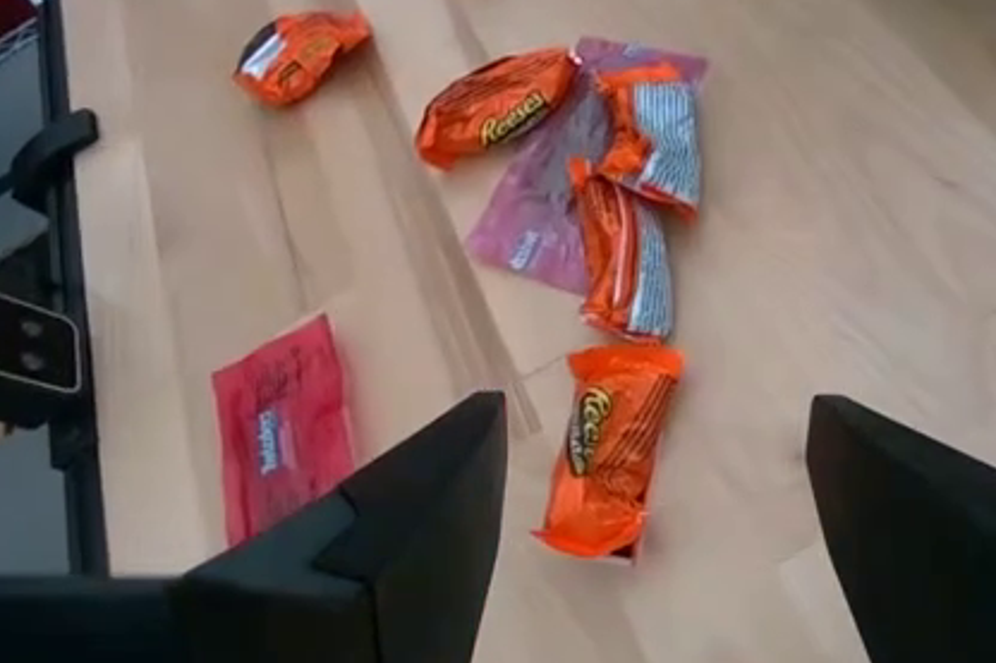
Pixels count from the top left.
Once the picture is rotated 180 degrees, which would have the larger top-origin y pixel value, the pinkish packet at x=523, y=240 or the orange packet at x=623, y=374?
the pinkish packet
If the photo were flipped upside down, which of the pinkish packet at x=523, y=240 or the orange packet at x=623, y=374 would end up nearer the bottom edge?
the pinkish packet
